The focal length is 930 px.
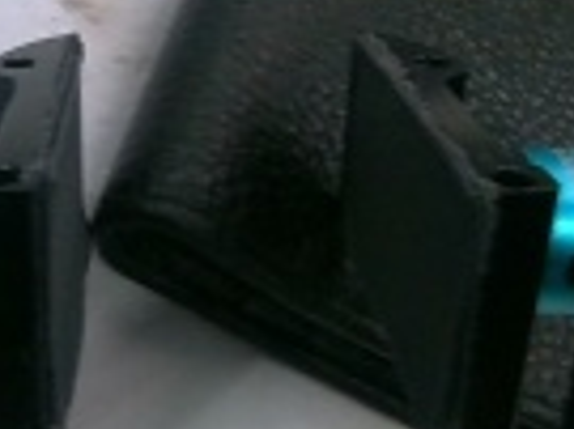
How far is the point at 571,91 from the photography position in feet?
0.460

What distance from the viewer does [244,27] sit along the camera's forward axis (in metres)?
0.105

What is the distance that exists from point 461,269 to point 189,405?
46 mm

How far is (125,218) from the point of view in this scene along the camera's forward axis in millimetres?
92

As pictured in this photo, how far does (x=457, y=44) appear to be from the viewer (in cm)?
13.0

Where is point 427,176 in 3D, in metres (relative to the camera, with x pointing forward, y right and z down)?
(0.085, 0.012, -0.004)

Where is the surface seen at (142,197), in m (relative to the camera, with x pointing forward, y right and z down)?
(0.092, -0.015, -0.002)

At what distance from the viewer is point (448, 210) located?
81 mm

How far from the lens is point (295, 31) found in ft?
0.363

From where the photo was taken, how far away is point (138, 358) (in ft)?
0.363

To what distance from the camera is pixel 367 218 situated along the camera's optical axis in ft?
0.324

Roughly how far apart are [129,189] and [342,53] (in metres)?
0.036

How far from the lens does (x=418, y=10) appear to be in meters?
0.129

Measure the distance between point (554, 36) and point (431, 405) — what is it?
3.16 inches

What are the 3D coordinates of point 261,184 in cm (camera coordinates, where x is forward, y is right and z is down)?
(10.0, -0.3, -0.3)

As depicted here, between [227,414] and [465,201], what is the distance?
0.163 ft
